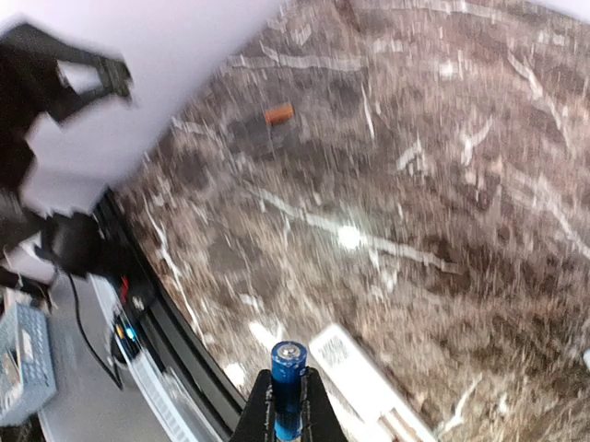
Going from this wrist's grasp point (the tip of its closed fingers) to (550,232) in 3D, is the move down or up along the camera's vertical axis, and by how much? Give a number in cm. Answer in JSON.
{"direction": "up", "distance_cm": 4.2}

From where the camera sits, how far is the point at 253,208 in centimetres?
39.0

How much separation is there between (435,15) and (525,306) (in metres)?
0.429

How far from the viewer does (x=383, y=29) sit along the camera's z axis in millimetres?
414

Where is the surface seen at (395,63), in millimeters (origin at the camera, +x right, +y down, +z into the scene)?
(150, -218, 379)

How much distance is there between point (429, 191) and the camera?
0.299 metres

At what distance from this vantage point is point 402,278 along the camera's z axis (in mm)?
282

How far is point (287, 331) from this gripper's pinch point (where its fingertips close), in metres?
0.227

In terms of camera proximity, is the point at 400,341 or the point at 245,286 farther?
the point at 245,286

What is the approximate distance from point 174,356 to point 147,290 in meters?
0.105

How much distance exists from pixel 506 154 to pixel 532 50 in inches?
7.40

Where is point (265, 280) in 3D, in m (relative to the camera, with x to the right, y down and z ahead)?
(-0.024, 0.065, 0.346)

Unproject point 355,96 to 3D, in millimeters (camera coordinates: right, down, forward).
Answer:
(91, -165, 386)

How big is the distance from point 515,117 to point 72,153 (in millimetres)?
703

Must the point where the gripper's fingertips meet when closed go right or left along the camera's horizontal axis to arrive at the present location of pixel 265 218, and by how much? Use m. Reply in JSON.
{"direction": "left", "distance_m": 0.026}

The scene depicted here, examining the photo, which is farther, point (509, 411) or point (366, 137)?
point (366, 137)

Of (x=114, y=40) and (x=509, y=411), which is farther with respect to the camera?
(x=114, y=40)

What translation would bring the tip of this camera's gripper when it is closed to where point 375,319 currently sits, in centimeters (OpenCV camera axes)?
(8.3, 3.9, 18.5)

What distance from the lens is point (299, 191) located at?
1.212 ft

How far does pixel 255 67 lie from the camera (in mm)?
507

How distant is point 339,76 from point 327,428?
437 millimetres

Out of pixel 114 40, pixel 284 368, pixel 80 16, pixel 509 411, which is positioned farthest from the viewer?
pixel 114 40

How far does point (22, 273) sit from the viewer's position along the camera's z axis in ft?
1.702

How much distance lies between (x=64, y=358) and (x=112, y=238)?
0.868 ft

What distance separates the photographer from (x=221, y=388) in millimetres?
317

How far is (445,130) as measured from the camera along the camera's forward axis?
314 millimetres

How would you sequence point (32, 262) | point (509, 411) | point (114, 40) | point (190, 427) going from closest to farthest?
point (509, 411) → point (190, 427) → point (114, 40) → point (32, 262)
